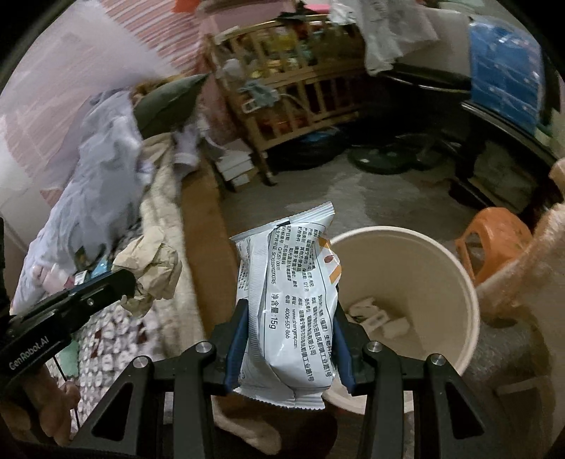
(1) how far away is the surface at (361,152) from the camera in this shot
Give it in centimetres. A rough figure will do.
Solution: 102 cm
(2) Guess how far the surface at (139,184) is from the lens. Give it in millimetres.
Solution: 329 mm
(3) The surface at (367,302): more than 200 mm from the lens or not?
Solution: Yes
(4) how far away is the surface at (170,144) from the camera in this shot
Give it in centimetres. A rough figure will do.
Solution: 42 cm
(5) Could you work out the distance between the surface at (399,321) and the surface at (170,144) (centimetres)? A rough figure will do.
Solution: 65 cm
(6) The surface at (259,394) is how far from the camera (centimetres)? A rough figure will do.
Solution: 10 cm
